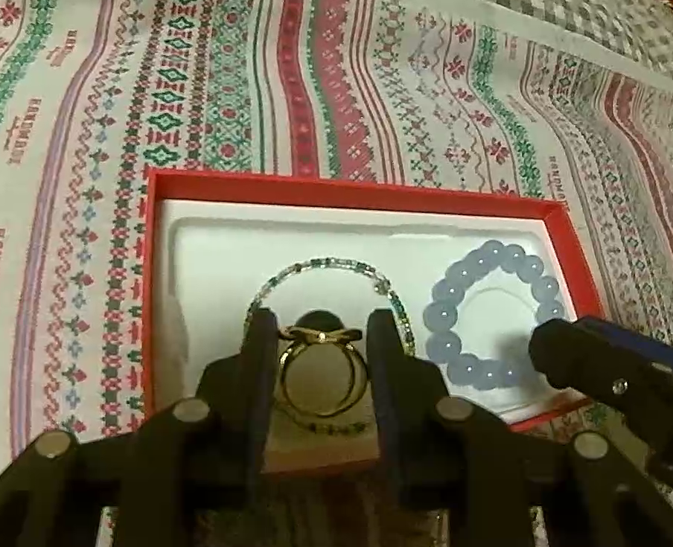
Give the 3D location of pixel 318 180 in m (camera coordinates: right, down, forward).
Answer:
(-0.006, -0.030, 0.148)

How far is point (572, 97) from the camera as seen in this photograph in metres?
0.347

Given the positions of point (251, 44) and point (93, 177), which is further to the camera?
point (251, 44)

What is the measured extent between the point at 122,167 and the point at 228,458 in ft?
0.490

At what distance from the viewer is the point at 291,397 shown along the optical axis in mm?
131

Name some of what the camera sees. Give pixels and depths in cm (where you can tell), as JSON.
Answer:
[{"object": "pale blue bead bracelet", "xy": [488, 263]}, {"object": "gold ring", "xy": [317, 374]}, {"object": "red box", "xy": [339, 188], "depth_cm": 15.3}, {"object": "thin beaded bracelet", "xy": [333, 263]}]

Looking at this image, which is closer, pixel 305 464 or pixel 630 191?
pixel 305 464

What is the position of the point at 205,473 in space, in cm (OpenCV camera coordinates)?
(-2.2, 3.5, 7.2)

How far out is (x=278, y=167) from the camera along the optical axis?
20.8 cm

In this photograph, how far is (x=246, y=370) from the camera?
0.095 m

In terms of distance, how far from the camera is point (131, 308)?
163 mm

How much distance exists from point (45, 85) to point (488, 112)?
0.889 ft

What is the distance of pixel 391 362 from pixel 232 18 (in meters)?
0.235

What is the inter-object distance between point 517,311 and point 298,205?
3.94 inches

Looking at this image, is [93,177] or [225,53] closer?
[93,177]

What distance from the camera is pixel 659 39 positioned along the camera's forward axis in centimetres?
49.2

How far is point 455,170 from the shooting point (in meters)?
0.251

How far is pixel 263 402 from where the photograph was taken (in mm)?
90
